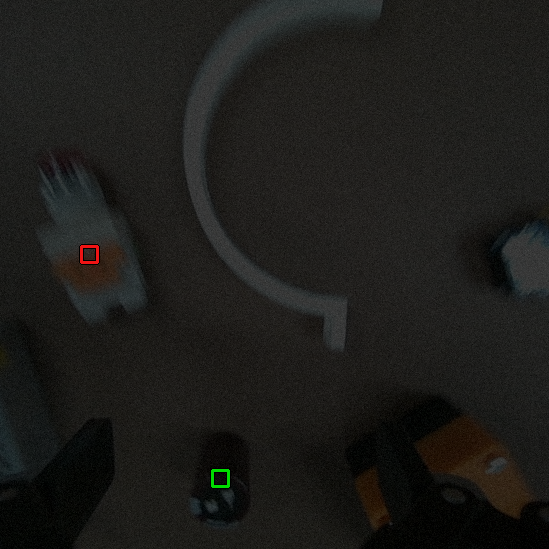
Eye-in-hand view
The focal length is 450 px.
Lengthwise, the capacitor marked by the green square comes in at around 5.3 cm.
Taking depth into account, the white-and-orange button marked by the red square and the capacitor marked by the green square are 12.7 cm apart.
